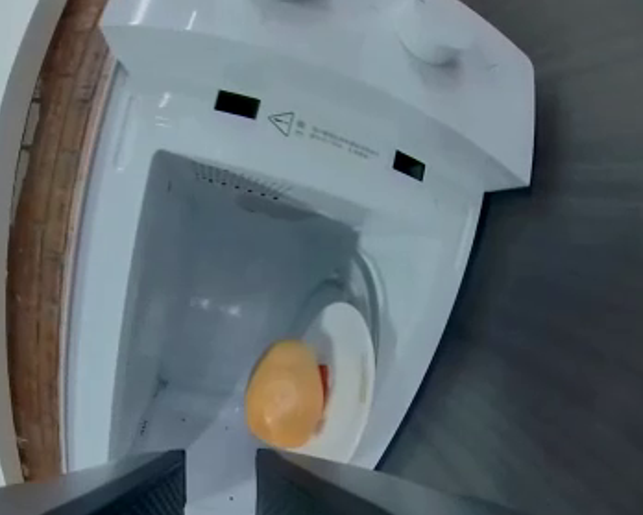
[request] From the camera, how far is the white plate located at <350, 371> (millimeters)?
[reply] It's 208 mm away.
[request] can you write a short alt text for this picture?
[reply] a gripper's view into an open white microwave with a rounded orange item and a white dish inside.
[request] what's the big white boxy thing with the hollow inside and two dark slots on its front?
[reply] a microwave with its door open
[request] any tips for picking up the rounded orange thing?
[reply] grip it gently around its sides and lift it slowly so it doesn't get squashed or knock the dish beside it.
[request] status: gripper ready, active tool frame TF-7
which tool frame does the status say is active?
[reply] the active tool frame is TF-7.
